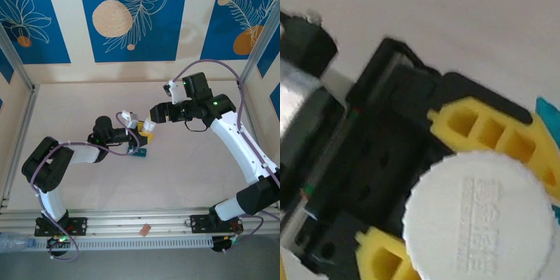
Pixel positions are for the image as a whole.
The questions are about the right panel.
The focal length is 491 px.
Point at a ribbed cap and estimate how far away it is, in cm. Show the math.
Position in the image: (475, 229)
Opposite edges: (402, 229), (554, 229)
Size in the image = 554 - 402 = 152 px
Physical size: about 4.0 cm
Depth = focal length * physical size / size in the image = 491 * 4.0 / 152 = 12.9 cm
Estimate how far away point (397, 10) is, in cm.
49.7
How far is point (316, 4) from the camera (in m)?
0.561
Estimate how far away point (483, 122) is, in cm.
18.7
